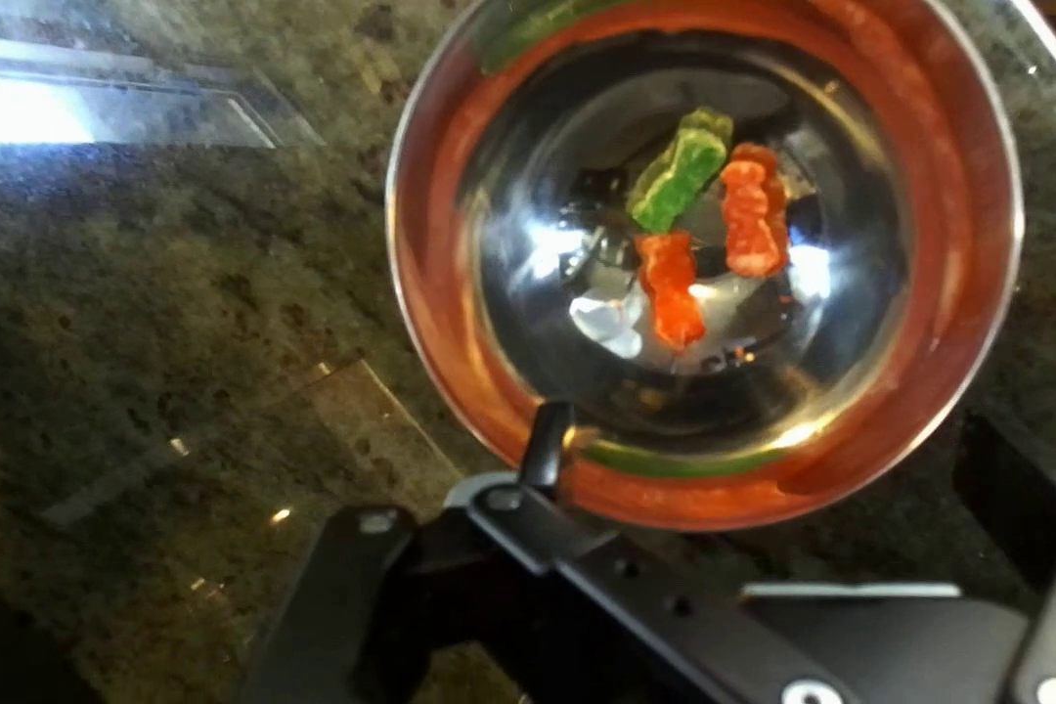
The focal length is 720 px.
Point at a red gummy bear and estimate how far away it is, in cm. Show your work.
Position in the image: (756, 211)
Opposite edges: (749, 143), (758, 277)
Size in pixels = sqrt((758 - 749)^2 + (277 - 143)^2) = 134 px
Real size ≈ 3.4 cm
Depth = focal length * real size / size in pixels = 720 * 3.4 / 134 = 18.3 cm
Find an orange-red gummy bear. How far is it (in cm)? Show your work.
Position in the image: (670, 292)
Opposite edges: (661, 234), (679, 350)
Size in pixels = sqrt((679 - 661)^2 + (350 - 234)^2) = 117 px
Real size ≈ 3.2 cm
Depth = focal length * real size / size in pixels = 720 * 3.2 / 117 = 19.7 cm
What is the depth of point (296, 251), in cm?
22.1
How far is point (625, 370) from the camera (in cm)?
19.8
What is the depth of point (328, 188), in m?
0.213
